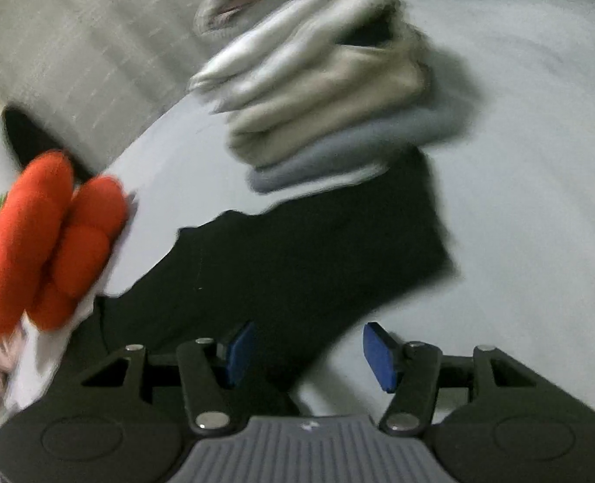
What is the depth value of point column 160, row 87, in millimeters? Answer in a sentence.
Measured from the camera, point column 160, row 87 is 1882 millimeters away.
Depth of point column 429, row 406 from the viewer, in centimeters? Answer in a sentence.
In camera coordinates, point column 429, row 406 has a depth of 5.9 centimeters.
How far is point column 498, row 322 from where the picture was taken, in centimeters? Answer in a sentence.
In camera coordinates, point column 498, row 322 has a depth of 14.0 centimeters.
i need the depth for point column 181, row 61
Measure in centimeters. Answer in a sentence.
The camera is separated from point column 181, row 61 by 182.6 centimeters.
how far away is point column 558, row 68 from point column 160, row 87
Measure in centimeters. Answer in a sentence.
As the crow flies, point column 160, row 87 to point column 558, row 68 is 222.4 centimeters.
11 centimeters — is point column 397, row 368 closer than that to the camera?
Yes.
